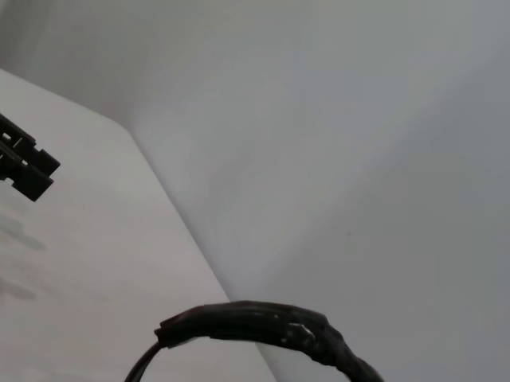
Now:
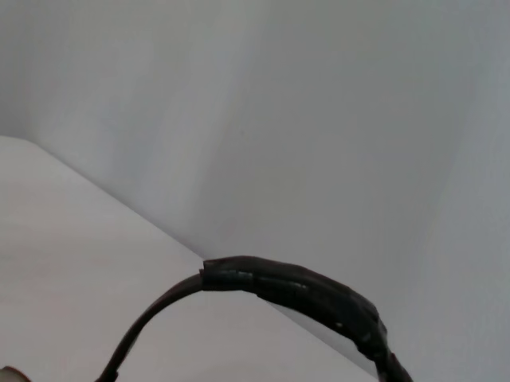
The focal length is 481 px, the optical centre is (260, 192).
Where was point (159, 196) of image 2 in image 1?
[232, 251]
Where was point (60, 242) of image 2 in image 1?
[121, 287]
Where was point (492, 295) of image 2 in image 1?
out of view
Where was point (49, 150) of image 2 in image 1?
[140, 145]
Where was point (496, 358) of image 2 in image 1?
out of view
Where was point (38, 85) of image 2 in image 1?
[154, 76]
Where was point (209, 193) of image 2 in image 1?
[286, 279]
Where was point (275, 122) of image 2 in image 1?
[391, 246]
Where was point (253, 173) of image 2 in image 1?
[343, 285]
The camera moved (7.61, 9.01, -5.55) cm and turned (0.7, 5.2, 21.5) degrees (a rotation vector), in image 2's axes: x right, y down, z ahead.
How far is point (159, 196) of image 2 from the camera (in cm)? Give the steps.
In image 1: (232, 251)
Lens distortion: small
Corrected for the turn = (232, 251) rotated by (-0.7, -5.2, -21.5) degrees = (214, 272)
Shift in y = 272 - 196 = 76 px
Pixels from centre = 272 - 192 = 80 px
Depth = (focal length * move down - pixels from centre * move ahead) / shift = (481 * 9.01 - 80 * (-5.55)) / 76 = (4333.81 - (-444)) / 76 = 4777.81 / 76 = 62.9 cm
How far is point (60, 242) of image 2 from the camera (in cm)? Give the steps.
In image 1: (121, 287)
Lens distortion: small
Corrected for the turn = (121, 287) rotated by (-0.7, -5.2, -21.5) degrees = (120, 350)
Shift in y = 350 - 242 = 108 px
Pixels from centre = 350 - 192 = 158 px
Depth = (focal length * move down - pixels from centre * move ahead) / shift = (481 * 9.01 - 158 * (-5.55)) / 108 = (4333.81 - (-876.9)) / 108 = 5210.71 / 108 = 48.2 cm
